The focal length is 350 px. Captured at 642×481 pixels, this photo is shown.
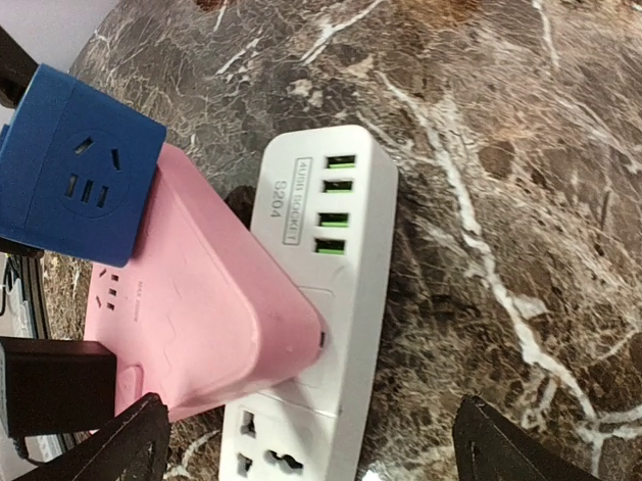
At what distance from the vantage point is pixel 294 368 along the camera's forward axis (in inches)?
3.88

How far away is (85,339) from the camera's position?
5.52 inches

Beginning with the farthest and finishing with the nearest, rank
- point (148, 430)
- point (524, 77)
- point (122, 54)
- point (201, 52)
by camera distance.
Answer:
point (122, 54)
point (201, 52)
point (524, 77)
point (148, 430)

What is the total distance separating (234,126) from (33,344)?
0.16 metres

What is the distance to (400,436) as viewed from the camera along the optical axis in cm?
12.3

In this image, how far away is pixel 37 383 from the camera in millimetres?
91

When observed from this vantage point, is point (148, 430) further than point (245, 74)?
No

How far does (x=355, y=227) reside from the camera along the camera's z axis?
4.55 inches

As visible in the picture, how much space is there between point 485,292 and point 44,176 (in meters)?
0.16

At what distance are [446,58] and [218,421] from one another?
21.5 cm

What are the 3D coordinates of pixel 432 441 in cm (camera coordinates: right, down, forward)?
(4.4, 7.8, 11.7)

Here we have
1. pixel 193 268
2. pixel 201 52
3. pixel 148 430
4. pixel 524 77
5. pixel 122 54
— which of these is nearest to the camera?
pixel 148 430

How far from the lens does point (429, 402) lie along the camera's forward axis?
12.1 centimetres

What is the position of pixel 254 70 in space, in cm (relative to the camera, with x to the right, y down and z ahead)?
(-4.2, -10.8, 20.2)

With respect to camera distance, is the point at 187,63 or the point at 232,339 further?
the point at 187,63

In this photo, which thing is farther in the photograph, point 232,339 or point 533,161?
point 533,161

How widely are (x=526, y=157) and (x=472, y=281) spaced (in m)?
0.06

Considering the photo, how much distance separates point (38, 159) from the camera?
8.4 cm

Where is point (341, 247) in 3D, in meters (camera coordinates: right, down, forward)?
(0.007, 0.002, 0.118)

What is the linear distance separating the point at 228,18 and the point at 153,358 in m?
0.25

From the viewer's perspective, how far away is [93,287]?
0.14 metres

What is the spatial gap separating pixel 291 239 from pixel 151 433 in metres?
0.08

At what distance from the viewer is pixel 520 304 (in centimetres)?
11.4
